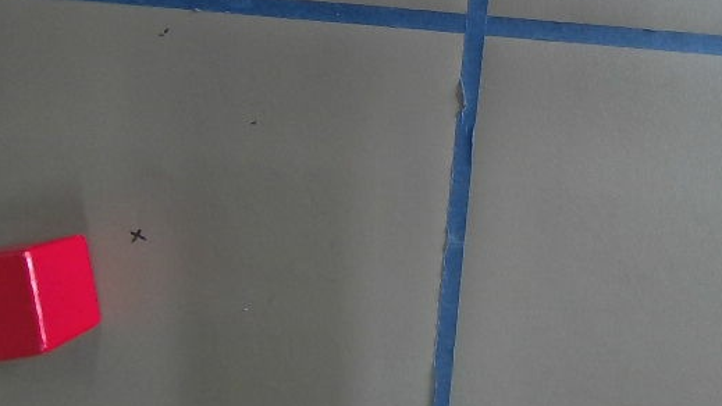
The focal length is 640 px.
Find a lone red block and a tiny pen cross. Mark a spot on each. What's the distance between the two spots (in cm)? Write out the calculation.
Lone red block: pixel (31, 301), depth ~ 29.6 cm
Tiny pen cross: pixel (138, 237), depth ~ 34.2 cm
Gap across the image ~ 3.9 cm
Depth gap = 34.2 - 29.6 = 4.6 cm
Distance = sqrt(gap across the image**2 + depth gap**2) = sqrt(3.9**2 + 4.6**2) = 6.0 cm
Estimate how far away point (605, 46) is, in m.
0.333
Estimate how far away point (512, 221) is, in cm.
34.0
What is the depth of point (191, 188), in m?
0.339
